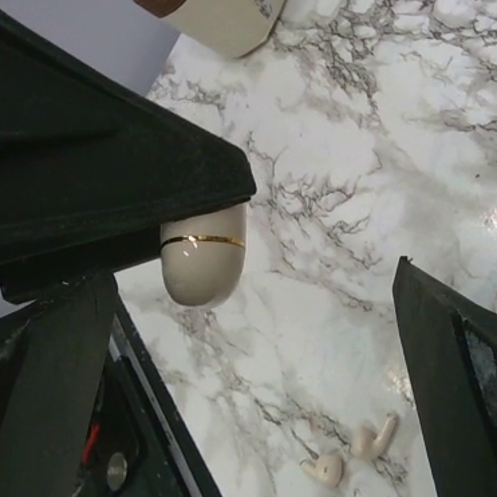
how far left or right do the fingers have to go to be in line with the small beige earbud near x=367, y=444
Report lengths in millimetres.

58mm right

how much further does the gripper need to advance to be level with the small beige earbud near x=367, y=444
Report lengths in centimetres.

about 0.7cm

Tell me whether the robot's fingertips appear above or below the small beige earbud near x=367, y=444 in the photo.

above

